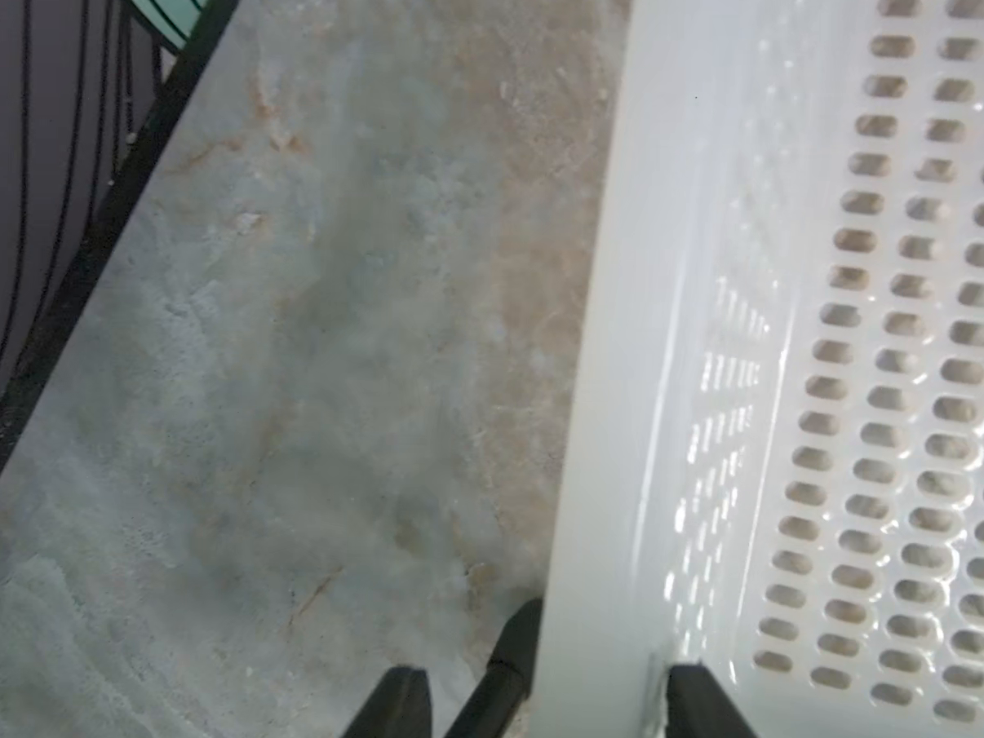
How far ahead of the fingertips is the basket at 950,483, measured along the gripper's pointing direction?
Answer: It's 5.3 cm.
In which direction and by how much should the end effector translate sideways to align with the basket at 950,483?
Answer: That's 10.4 cm to the right.
